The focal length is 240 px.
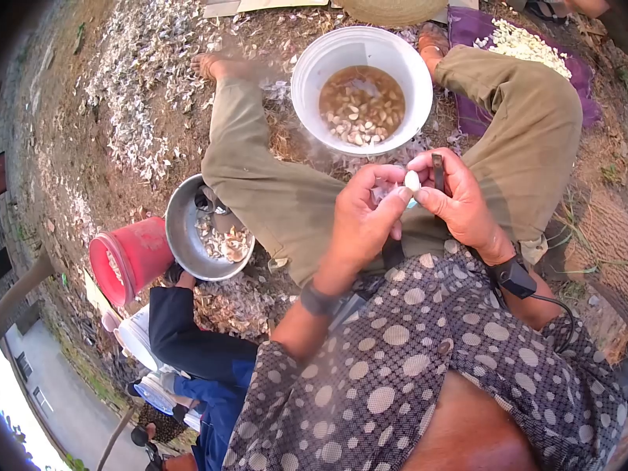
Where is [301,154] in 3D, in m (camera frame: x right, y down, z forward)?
(-0.043, -0.263, 0.760)

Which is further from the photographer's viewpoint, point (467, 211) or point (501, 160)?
point (501, 160)

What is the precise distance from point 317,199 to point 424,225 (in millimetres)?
192

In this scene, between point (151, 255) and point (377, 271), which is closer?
point (377, 271)

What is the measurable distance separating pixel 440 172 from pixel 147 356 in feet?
4.51

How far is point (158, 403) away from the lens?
123.7 cm

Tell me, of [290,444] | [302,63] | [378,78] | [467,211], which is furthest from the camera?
[378,78]

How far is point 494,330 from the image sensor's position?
0.18m

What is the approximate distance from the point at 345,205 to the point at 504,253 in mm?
220

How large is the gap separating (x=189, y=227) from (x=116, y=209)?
2.340ft

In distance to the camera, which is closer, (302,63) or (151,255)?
(302,63)

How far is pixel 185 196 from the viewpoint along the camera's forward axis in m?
0.81

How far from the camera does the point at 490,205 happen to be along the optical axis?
29.7 cm

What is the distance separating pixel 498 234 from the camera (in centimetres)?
24.0

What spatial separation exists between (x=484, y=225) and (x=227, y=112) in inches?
23.58

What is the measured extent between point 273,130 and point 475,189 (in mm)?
693

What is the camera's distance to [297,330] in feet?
1.09

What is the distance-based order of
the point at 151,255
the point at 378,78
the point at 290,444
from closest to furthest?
the point at 290,444 → the point at 378,78 → the point at 151,255

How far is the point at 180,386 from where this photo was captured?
682 millimetres

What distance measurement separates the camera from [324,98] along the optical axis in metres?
0.61

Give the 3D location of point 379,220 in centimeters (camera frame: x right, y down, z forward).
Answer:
(7.1, -1.7, 25.9)

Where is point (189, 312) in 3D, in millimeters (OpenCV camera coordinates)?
(-459, 276, 767)

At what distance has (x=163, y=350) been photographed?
581 millimetres
